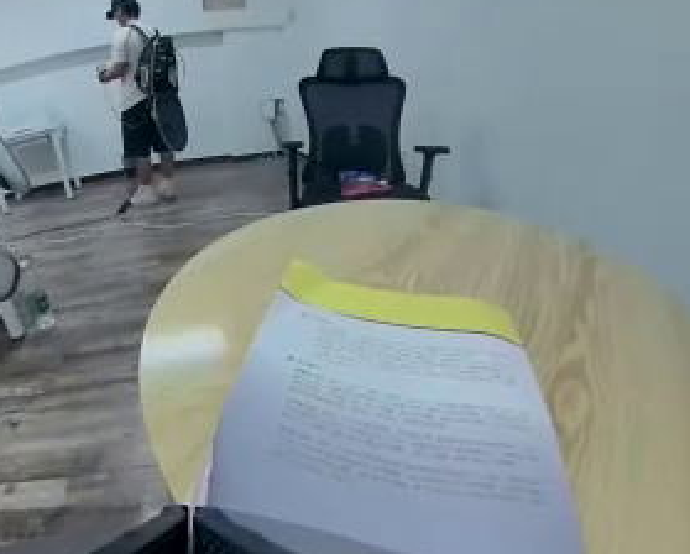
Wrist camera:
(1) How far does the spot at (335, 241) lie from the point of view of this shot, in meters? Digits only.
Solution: 0.447
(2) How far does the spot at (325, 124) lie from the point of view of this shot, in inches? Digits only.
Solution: 74.3
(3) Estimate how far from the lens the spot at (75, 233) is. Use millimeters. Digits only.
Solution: 2252
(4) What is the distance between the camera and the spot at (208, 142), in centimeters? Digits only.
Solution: 404.7
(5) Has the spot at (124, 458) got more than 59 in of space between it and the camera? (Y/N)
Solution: N
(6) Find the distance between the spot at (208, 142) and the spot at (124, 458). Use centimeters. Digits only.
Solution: 393.3
